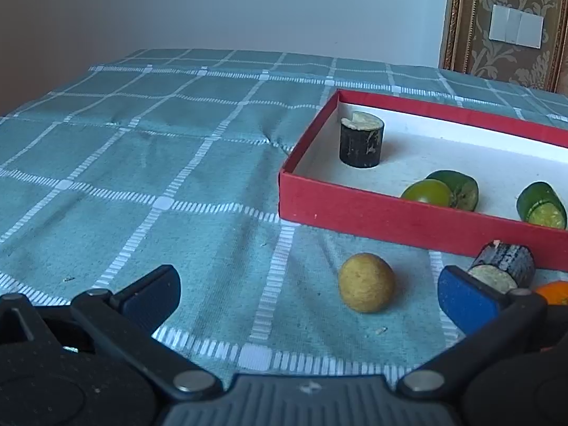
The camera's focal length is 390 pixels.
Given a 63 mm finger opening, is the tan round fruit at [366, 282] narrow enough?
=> yes
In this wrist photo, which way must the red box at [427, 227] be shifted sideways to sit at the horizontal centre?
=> left
